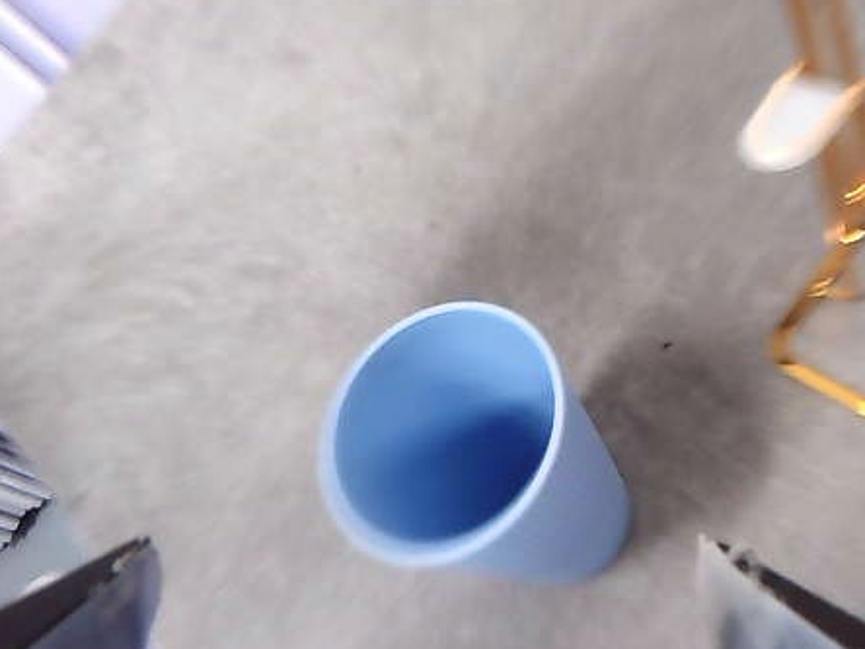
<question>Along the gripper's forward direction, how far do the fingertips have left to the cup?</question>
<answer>roughly 20.1 cm</answer>
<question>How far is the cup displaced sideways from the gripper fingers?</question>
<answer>0.6 cm to the right</answer>
